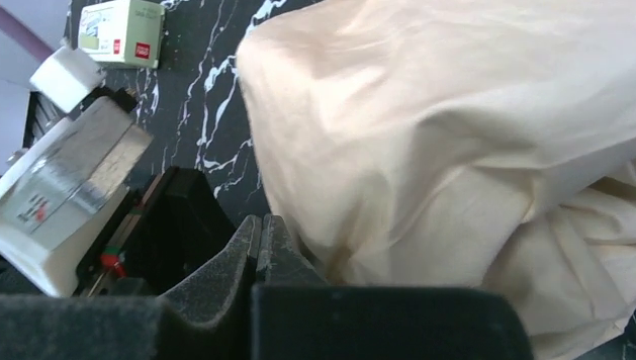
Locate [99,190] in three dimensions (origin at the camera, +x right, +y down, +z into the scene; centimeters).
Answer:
(-6.9, 0.3, 13.4)

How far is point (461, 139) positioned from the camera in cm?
8.9

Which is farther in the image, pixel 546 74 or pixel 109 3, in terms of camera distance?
pixel 109 3

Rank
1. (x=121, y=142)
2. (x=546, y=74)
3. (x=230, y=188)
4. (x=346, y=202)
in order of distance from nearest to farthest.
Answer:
(x=546, y=74) → (x=346, y=202) → (x=121, y=142) → (x=230, y=188)

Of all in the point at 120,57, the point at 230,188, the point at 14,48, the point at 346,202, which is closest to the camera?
the point at 346,202

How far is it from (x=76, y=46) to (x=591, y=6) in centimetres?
58.9

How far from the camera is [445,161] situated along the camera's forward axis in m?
0.092

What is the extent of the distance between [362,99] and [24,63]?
0.671 meters

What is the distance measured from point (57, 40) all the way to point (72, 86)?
55.9 cm

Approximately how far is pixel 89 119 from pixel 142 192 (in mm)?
71

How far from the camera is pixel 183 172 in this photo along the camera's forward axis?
209mm

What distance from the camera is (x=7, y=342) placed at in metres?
0.030

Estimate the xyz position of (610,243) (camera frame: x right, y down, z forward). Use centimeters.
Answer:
(7.0, 1.5, 11.0)

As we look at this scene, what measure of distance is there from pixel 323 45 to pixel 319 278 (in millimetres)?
65

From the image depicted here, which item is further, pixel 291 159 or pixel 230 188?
pixel 230 188

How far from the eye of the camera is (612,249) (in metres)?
0.111

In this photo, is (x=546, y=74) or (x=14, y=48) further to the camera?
(x=14, y=48)

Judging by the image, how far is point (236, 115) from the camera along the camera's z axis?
310 millimetres

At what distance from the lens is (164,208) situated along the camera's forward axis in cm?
19.8

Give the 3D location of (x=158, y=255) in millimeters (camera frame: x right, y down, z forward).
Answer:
(-73, 34, 196)

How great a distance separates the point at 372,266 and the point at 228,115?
0.235 meters

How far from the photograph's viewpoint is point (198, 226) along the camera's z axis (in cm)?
20.5

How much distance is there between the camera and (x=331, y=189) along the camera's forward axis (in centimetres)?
10.5
